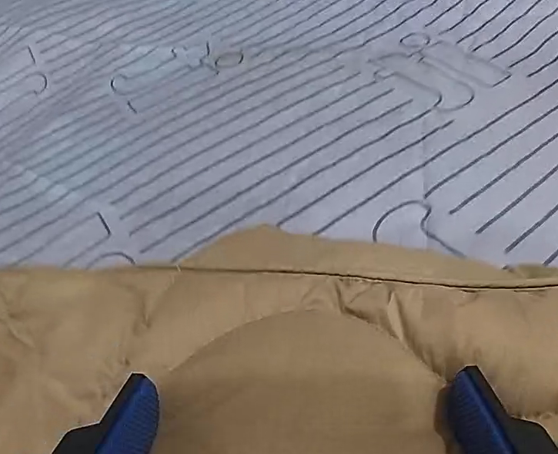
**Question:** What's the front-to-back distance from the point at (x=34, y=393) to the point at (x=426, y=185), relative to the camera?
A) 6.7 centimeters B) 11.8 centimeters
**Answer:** B

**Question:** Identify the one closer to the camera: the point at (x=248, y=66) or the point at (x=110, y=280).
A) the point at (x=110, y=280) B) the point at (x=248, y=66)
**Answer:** A

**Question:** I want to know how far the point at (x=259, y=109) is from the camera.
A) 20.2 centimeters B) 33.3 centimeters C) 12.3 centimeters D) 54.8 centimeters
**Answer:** B

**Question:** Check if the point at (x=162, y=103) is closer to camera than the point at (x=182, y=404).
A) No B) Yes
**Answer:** A

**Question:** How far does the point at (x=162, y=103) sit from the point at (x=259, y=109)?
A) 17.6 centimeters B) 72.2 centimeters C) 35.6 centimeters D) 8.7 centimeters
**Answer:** D

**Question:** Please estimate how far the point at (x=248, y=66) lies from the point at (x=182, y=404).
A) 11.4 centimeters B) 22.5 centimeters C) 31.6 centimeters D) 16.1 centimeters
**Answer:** C

